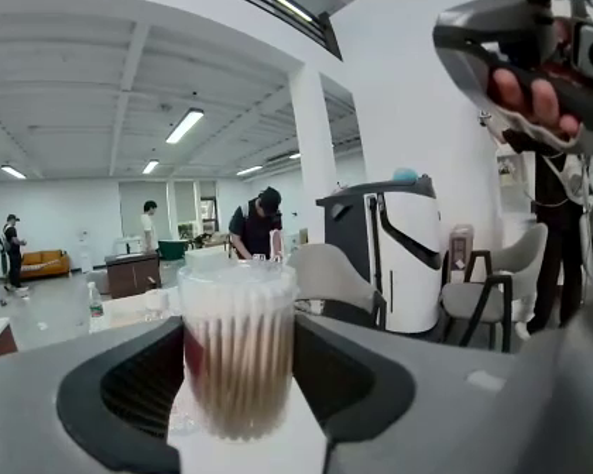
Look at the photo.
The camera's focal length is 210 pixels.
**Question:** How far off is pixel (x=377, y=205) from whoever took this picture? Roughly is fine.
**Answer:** 1.2 m

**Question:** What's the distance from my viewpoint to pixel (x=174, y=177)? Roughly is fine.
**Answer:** 4.9 m

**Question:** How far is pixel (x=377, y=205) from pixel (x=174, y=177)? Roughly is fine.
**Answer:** 5.4 m

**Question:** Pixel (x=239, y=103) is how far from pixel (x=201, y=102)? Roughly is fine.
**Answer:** 0.6 m

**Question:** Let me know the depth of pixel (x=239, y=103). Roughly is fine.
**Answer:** 2.7 m

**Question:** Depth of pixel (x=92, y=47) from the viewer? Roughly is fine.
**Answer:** 0.9 m

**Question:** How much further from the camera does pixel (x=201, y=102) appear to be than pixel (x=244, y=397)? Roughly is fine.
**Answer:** 2.3 m

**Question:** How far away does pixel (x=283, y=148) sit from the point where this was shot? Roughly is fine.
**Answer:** 5.1 m

